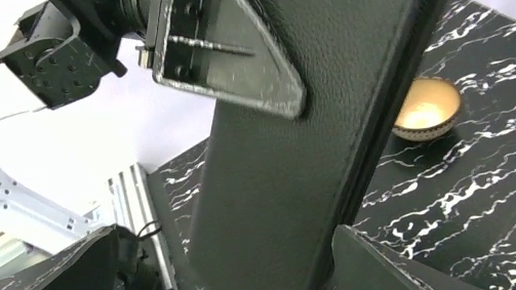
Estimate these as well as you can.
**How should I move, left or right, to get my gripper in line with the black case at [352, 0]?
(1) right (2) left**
1

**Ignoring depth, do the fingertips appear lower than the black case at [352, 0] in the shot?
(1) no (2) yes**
2

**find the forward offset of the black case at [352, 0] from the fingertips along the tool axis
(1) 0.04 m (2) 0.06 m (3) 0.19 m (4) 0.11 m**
2

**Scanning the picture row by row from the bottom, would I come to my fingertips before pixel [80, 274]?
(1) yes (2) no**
2

